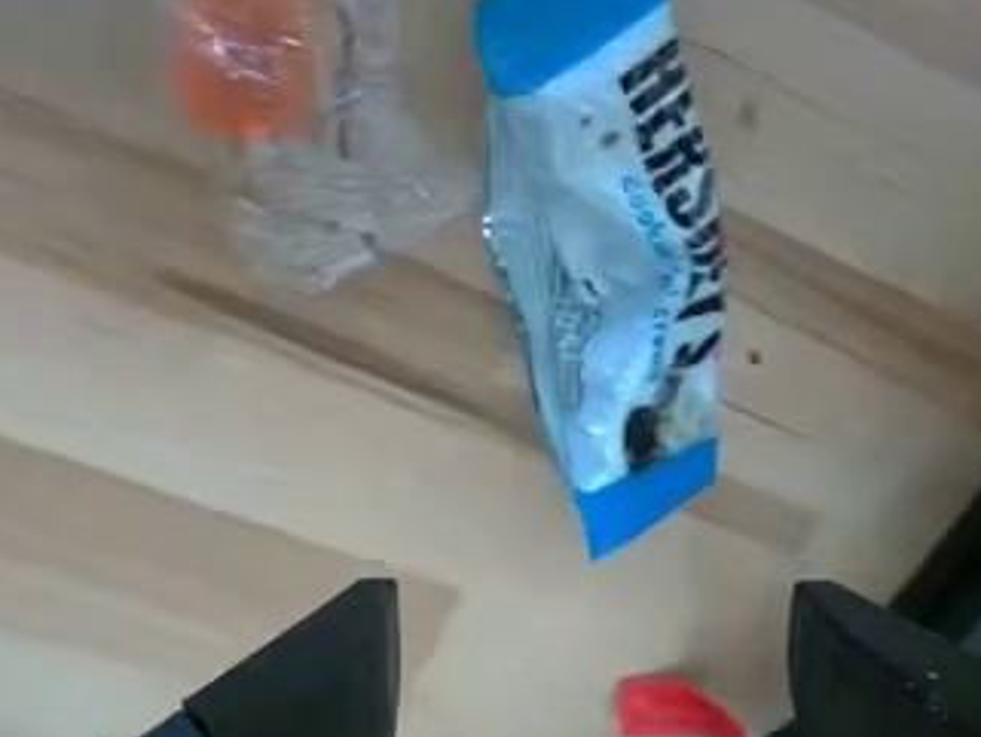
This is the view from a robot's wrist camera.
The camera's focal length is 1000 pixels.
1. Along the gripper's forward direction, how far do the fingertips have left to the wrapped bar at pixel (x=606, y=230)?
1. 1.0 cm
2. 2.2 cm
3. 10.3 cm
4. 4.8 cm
4.
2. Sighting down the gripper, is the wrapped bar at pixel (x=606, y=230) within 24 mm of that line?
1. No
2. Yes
1.
